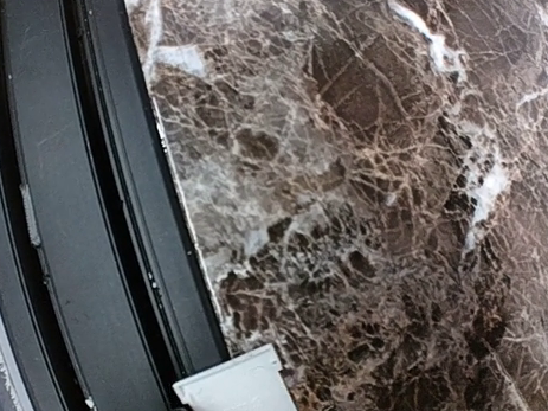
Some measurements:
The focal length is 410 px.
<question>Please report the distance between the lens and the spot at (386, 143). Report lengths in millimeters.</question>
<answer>Approximately 104 millimeters.</answer>
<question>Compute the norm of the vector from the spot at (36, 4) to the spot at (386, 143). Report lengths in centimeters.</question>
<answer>11.5 centimeters or so.</answer>
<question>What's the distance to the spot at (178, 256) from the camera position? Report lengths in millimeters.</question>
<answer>Its depth is about 98 millimeters.</answer>
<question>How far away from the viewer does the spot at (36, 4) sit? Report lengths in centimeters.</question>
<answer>I'd estimate 10.3 centimeters.</answer>
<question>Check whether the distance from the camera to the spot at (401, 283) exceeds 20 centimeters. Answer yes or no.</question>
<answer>No</answer>
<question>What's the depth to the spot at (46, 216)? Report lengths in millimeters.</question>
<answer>That's 96 millimeters.</answer>
